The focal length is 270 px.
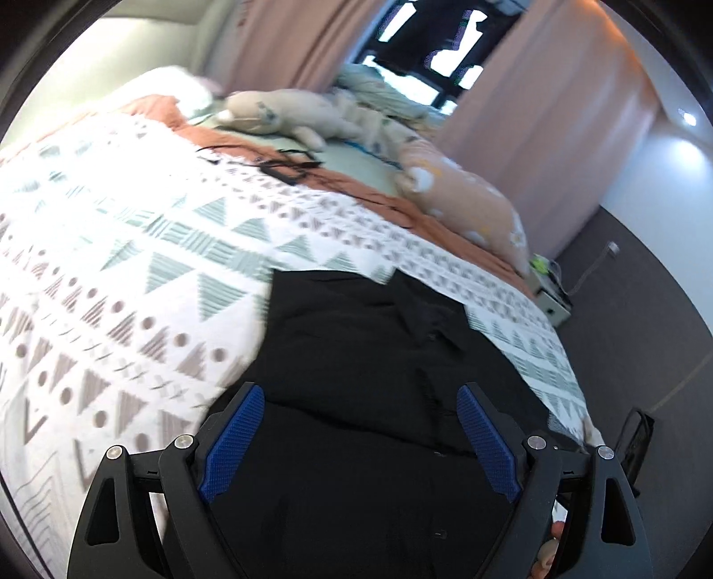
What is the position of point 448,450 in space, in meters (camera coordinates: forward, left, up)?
(0.286, -0.110, -0.170)

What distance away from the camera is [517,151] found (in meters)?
1.162

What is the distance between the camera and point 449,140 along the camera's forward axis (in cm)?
117.1

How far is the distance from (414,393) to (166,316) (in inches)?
11.95

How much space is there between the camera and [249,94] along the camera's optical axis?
2.206 ft

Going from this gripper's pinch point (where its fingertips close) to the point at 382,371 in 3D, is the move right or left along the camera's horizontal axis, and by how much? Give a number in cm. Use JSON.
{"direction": "right", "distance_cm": 3.0}

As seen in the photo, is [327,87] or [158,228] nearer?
[158,228]

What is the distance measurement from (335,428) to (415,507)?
0.397 feet

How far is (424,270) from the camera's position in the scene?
60.1cm

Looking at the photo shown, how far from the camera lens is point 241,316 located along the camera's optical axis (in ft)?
0.999

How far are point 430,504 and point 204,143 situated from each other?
2.841ft

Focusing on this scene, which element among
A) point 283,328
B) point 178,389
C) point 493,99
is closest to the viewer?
point 178,389

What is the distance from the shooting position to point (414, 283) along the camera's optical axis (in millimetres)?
493

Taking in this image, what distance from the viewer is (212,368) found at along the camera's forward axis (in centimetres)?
24.4

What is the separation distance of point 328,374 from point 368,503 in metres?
0.137

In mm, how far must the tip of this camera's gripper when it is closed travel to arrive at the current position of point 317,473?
140

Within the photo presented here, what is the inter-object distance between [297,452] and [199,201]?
0.424 m

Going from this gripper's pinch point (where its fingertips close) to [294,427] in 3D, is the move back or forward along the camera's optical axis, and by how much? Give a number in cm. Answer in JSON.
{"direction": "forward", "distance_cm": 10.0}

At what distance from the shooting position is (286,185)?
562 millimetres

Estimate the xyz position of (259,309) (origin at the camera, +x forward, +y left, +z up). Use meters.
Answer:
(0.325, 0.121, 0.000)

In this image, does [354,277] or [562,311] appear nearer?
[354,277]

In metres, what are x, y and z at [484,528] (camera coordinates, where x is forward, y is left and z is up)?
(0.224, -0.153, -0.263)

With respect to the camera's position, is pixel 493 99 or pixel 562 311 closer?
pixel 493 99

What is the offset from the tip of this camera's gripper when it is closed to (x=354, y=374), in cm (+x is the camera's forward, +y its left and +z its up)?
(15.9, 0.2, -3.6)

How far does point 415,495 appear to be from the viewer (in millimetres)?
233

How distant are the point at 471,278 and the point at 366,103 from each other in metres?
1.181

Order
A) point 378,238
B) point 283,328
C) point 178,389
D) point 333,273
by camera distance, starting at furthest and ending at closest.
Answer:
point 378,238, point 333,273, point 283,328, point 178,389
